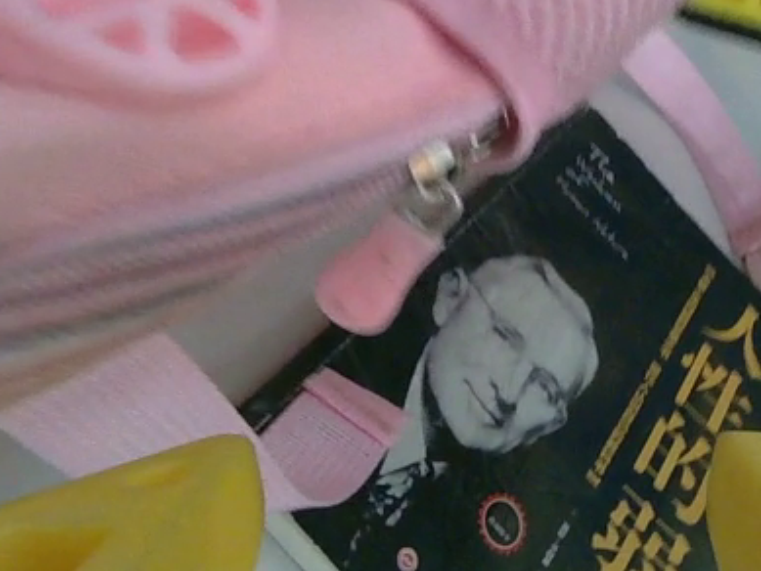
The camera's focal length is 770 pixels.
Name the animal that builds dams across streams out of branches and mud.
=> The beaver
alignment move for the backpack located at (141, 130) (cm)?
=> left by 4.1 centimetres, up by 3.8 centimetres
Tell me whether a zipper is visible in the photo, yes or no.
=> Yes, it is.
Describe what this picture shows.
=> A pink bag with a zipper and straps rests partly over a black book that has a man's portrait and gold Chinese characters on its cover, with yellow gripper fingers at the bottom edges.
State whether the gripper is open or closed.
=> The gripper is open, with its two yellow fingers well apart.
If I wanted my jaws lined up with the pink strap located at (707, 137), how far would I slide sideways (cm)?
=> right by 11.5 centimetres
